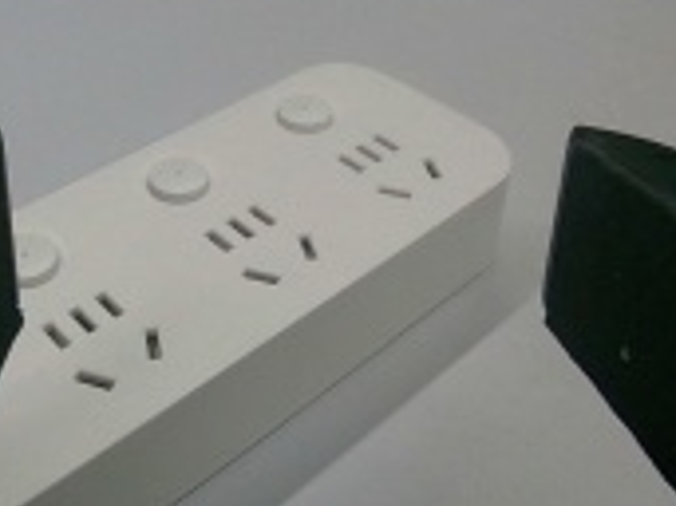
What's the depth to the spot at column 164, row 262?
around 18.5 centimeters

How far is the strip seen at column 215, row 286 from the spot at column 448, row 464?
around 6.3 centimeters

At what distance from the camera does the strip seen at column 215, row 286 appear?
around 18.1 centimeters

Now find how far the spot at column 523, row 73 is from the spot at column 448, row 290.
around 12.0 centimeters

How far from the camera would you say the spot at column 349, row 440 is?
around 19.3 centimeters

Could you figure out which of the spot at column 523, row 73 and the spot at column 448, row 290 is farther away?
the spot at column 523, row 73

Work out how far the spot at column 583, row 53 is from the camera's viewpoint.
around 32.5 centimeters

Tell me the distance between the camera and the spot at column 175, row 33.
around 32.1 centimeters

